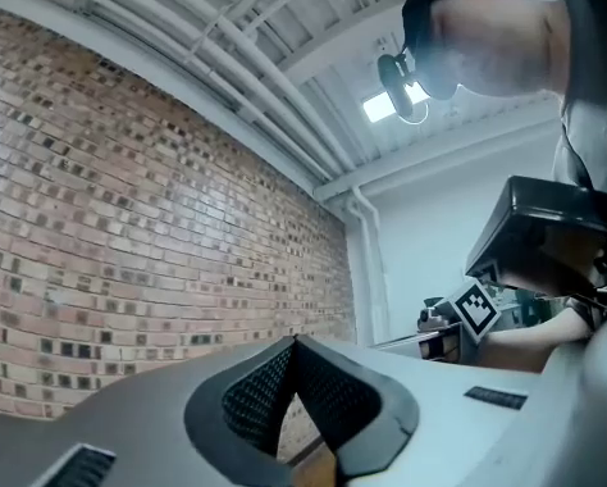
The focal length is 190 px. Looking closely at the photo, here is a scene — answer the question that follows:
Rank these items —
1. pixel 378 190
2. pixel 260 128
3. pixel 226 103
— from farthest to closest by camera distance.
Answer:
1. pixel 378 190
2. pixel 260 128
3. pixel 226 103

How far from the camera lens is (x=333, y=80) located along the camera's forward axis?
138.0 centimetres

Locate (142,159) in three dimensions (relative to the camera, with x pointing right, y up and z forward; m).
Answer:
(-0.776, 0.399, 0.719)

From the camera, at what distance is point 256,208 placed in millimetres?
1330

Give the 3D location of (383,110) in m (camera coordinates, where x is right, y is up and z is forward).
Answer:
(0.551, 0.896, 1.101)

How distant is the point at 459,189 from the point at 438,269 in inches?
38.89

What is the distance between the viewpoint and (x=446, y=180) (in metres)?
1.980

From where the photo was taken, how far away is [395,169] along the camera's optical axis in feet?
5.678

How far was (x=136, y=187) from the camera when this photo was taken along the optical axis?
685 mm

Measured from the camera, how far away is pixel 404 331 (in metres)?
1.858

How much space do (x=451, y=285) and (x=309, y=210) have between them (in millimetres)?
1706

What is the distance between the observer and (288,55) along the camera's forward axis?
1.140 m

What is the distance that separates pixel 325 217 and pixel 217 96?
168.0cm

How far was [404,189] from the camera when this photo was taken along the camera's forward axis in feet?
7.463

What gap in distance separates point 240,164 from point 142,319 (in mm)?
1120

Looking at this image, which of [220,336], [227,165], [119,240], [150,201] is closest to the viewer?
[119,240]

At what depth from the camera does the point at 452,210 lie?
6.191ft

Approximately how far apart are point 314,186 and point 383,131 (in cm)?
102.4

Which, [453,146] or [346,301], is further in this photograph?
[346,301]

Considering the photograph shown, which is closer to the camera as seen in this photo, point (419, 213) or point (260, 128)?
point (260, 128)

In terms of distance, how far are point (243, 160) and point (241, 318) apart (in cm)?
108.4

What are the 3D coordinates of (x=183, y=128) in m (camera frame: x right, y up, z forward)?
(-0.717, 0.684, 0.935)

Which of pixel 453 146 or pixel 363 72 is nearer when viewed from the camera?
pixel 363 72
